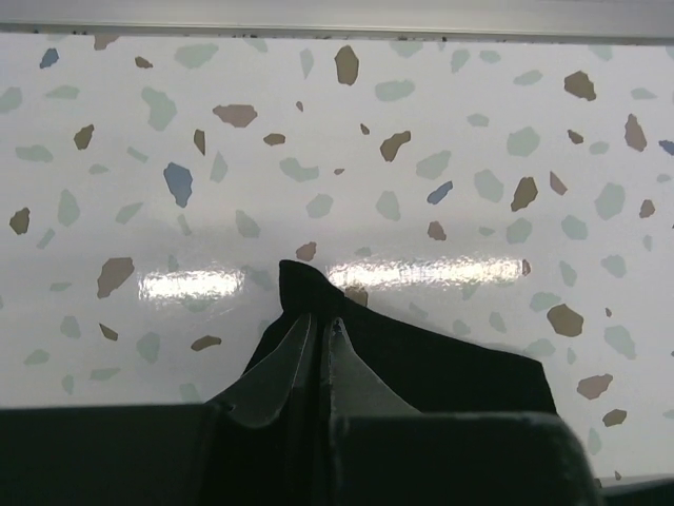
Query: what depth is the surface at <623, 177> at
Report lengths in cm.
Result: Around 22.2 cm.
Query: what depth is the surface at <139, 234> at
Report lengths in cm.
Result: Around 19.5 cm.
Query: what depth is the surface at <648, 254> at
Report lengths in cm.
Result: Around 22.2 cm.
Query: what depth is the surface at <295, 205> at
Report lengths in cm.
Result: Around 20.3 cm.
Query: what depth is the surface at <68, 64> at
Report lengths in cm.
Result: Around 19.5 cm.
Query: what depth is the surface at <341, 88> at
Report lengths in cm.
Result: Around 20.8 cm.
